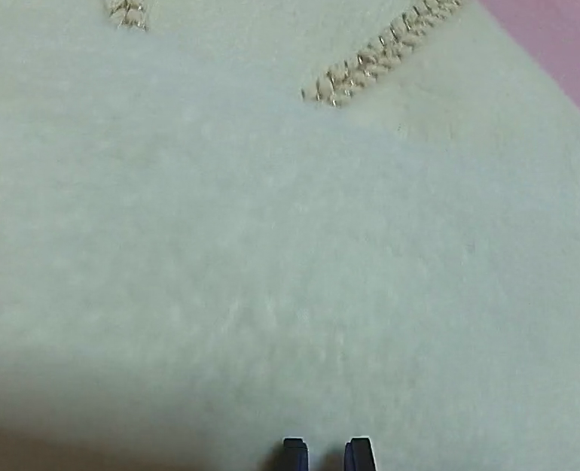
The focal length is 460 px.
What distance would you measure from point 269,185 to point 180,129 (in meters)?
0.03

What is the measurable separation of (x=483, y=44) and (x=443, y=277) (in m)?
0.13

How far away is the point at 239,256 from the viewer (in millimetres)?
117

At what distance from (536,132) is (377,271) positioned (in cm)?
11.1

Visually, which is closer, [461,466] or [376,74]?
[461,466]

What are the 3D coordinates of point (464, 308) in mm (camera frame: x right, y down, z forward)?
(55, 22, 140)

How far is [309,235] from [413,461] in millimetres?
69

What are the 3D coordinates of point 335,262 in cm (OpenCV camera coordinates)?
(1.2, 0.7, 12.4)

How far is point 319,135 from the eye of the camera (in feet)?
0.48

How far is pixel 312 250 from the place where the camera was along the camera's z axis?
12.4 cm

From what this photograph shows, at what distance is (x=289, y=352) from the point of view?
0.11m

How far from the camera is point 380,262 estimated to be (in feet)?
0.45

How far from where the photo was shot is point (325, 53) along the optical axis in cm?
16.3

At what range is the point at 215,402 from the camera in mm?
102

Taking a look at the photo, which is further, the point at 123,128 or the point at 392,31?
the point at 392,31

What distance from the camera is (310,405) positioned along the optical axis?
4.29 inches

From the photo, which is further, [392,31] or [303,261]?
[392,31]

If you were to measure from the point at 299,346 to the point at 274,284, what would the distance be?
1.7 cm

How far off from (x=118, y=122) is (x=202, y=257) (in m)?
0.05

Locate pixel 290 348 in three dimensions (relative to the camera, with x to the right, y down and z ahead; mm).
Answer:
(0, 28, 112)

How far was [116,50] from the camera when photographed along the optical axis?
0.14m
